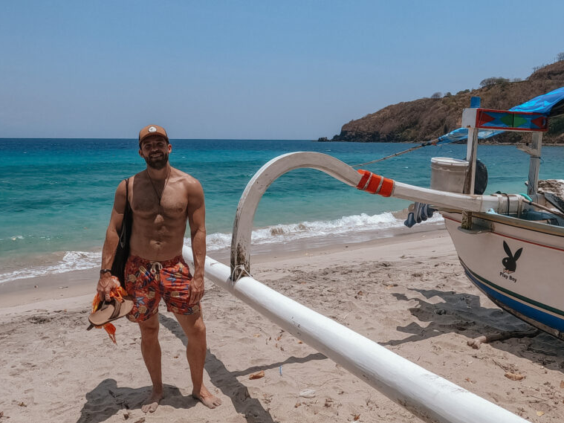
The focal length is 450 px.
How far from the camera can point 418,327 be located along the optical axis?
4.40m

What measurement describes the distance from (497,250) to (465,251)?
1.79ft

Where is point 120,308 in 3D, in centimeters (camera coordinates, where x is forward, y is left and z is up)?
(268, 95, -56)

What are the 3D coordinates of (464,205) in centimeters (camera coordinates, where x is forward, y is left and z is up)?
(387, -156, 5)

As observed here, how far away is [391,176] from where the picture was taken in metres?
29.1

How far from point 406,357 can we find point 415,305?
1369 millimetres

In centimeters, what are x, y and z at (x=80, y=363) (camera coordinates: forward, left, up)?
(377, 164, -124)

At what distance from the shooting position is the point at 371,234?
436 inches

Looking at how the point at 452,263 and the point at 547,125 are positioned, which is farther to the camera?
the point at 452,263

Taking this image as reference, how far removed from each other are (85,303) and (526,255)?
16.0 feet

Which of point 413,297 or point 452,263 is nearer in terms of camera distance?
point 413,297

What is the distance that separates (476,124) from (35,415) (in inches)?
155

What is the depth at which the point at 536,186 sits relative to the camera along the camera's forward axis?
441 cm

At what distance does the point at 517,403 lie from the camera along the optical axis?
304cm

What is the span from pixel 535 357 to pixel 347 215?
9603 millimetres

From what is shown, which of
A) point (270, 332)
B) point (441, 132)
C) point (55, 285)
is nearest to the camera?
point (270, 332)

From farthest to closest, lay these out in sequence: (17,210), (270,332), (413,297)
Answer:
1. (17,210)
2. (413,297)
3. (270,332)

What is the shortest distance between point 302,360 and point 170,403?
1111 millimetres

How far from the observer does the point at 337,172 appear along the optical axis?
11.0 ft

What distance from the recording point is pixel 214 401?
122 inches

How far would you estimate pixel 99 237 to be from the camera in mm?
10433

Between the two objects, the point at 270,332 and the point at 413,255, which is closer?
the point at 270,332

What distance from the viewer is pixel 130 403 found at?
3160 mm
